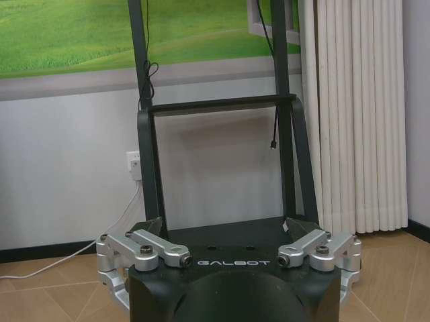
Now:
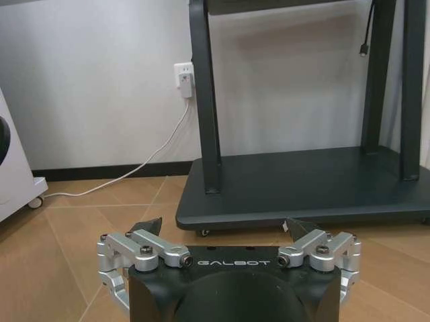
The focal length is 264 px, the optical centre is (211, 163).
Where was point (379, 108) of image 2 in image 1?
[291, 187]
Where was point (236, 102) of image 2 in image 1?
[180, 183]
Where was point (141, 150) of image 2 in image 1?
[93, 227]
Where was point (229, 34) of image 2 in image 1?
[172, 129]
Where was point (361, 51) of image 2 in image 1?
[271, 146]
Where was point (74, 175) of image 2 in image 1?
[22, 255]
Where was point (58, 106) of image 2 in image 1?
[13, 189]
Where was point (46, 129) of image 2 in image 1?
out of view
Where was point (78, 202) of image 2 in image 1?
[23, 285]
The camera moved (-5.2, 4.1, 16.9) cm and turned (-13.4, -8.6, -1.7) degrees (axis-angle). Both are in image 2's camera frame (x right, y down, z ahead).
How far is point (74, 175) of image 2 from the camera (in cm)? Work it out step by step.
In image 1: (22, 255)
Lens distortion: small
Corrected for the turn = (22, 255) rotated by (13.4, 8.6, 1.7) degrees = (82, 181)
Disparity in x = 82 - 74 = 8 px, too small to triangulate
Depth by eye ≈ 114.8 cm
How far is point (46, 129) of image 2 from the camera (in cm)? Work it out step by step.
In image 1: out of view, so can't triangulate
Depth by eye ≈ 109.3 cm
